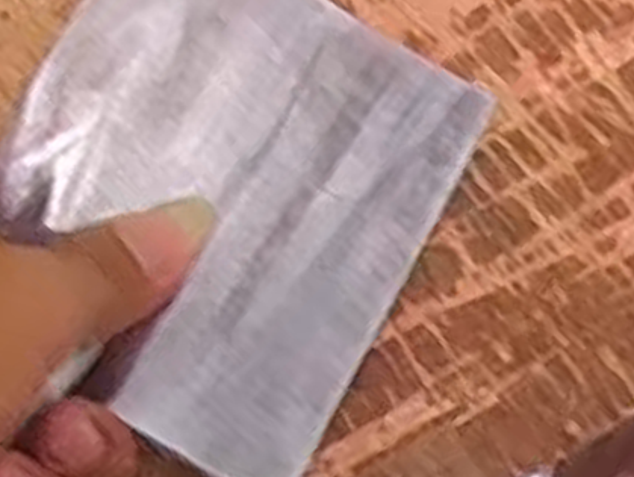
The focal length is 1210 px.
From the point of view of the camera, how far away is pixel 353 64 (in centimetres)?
32.2

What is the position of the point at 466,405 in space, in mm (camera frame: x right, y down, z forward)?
(37, 42, 303)

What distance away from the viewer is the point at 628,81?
12.95 inches

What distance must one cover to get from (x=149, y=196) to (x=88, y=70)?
0.03m

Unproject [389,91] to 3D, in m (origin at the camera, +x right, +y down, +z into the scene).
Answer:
(0.019, -0.039, 0.322)

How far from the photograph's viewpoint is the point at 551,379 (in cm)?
30.5

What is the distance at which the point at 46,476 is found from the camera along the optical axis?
0.25 meters

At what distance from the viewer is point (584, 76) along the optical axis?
33.0 cm

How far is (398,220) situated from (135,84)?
0.07 metres

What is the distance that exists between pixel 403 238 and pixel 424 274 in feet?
0.04

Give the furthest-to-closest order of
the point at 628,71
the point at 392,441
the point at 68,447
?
1. the point at 628,71
2. the point at 392,441
3. the point at 68,447

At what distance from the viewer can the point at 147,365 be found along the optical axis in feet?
0.92

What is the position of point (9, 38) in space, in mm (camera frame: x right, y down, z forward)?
(-85, -55, 332)

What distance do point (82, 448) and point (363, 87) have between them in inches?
4.87

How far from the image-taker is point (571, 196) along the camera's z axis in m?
0.32

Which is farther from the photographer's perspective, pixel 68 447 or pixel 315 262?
pixel 315 262

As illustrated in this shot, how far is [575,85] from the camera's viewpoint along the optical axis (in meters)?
0.33

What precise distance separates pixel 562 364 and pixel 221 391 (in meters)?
0.09

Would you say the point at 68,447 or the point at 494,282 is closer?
the point at 68,447

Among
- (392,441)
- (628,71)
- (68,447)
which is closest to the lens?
(68,447)

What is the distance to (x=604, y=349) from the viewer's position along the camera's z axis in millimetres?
307

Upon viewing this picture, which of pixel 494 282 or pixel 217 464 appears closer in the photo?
pixel 217 464
